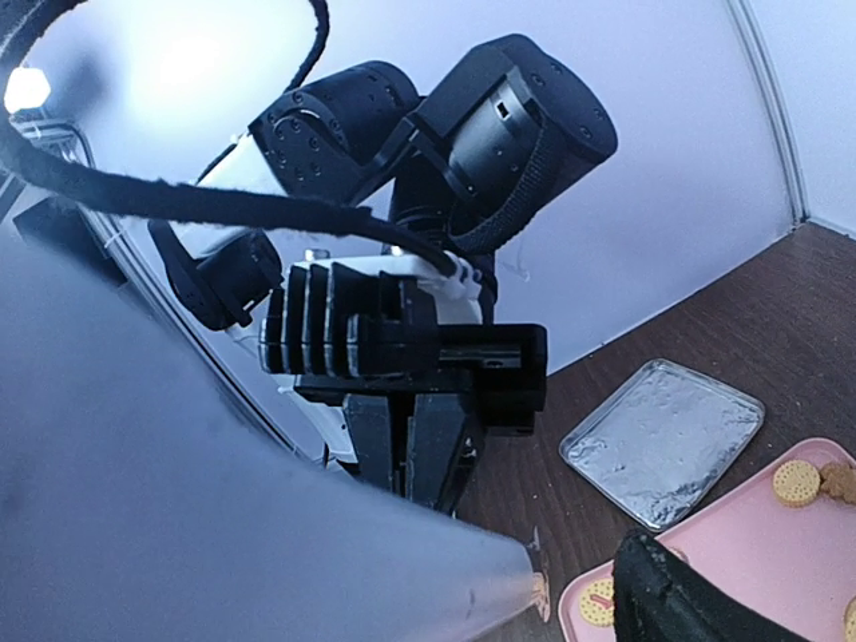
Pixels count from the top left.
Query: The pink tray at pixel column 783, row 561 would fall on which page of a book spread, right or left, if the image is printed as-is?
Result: Right.
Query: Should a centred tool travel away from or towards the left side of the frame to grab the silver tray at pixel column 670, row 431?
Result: Away from.
